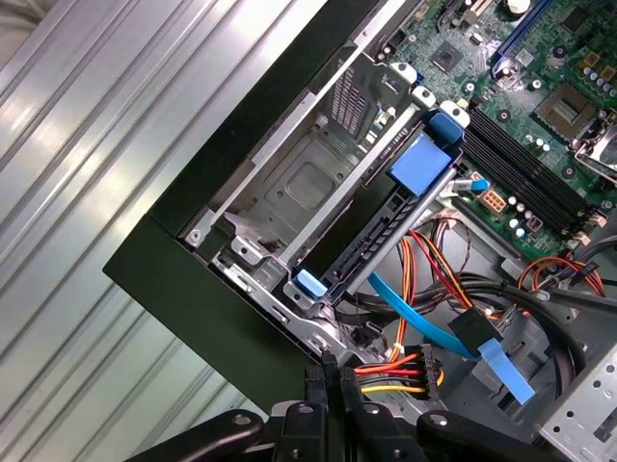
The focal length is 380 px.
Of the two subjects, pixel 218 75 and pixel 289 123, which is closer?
pixel 289 123

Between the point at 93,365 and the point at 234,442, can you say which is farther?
the point at 93,365

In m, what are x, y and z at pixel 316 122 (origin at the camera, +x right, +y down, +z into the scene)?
(0.007, -0.103, 0.347)

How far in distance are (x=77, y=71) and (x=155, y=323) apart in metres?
0.251

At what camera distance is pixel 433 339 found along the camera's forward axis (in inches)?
8.73

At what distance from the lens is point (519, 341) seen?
29.3 cm

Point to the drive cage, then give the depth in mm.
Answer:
[308,184], 349 mm

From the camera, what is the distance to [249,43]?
0.356 meters

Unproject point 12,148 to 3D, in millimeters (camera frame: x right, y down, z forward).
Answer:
(-283, -84, 360)

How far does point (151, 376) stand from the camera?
0.359m

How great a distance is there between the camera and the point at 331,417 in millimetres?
118

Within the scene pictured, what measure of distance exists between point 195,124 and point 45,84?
149 mm

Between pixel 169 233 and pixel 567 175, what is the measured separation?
333mm

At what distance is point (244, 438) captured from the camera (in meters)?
0.092

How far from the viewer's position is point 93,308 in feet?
1.182

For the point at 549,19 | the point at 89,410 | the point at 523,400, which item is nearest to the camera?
the point at 523,400

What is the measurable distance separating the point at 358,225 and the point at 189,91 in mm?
247

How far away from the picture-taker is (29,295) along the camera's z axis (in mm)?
361
